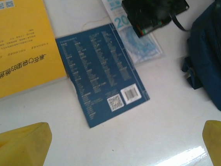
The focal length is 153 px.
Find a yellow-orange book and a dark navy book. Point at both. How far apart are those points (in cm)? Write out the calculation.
Yellow-orange book: pixel (24, 41), depth: about 29.3 cm
Dark navy book: pixel (101, 72), depth: about 30.5 cm
Offset across the image: about 15.9 cm
Depth offset = 30.5 - 29.3 = 1.2 cm
Total distance = sqrt(offset across the image^2 + depth offset^2) = sqrt(15.9^2 + 1.2^2) = 15.9 cm
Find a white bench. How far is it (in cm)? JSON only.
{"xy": [170, 115], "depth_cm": 30.8}
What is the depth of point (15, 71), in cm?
27.6
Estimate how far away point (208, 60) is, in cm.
29.8
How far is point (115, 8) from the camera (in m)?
0.357
